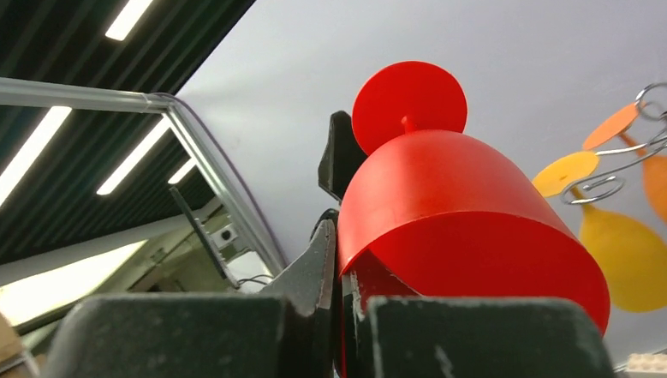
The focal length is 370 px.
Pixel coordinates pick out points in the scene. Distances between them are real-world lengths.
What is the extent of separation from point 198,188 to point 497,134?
4.51 meters

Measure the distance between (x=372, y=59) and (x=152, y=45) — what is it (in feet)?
7.54

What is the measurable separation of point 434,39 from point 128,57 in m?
2.40

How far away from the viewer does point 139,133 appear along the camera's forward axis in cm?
308.6

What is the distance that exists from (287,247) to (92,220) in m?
3.66

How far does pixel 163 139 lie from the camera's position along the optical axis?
3.40 m

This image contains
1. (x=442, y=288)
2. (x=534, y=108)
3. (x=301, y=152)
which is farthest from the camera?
(x=301, y=152)

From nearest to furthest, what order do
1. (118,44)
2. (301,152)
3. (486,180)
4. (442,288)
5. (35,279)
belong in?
(486,180) < (442,288) < (301,152) < (118,44) < (35,279)

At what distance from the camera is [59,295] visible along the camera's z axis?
4.14 metres

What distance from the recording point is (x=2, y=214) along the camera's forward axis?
9.092ft

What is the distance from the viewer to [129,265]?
5.05 m

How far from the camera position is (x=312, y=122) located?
2.535ft

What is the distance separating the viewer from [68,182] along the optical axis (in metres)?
2.98

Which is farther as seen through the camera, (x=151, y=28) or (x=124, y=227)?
(x=124, y=227)

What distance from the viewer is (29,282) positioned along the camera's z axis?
3.62m

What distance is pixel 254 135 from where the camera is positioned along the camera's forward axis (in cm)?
83.0

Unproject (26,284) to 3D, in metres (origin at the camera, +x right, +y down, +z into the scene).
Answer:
(-2.931, 0.907, 3.590)

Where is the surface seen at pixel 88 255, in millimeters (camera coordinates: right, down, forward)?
(-2573, 693, 3937)

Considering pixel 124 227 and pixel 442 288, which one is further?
pixel 124 227

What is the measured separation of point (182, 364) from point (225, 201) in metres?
0.85

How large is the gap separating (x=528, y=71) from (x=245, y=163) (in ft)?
1.97

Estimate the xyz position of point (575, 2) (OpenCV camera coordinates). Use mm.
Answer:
(386, -297, 570)
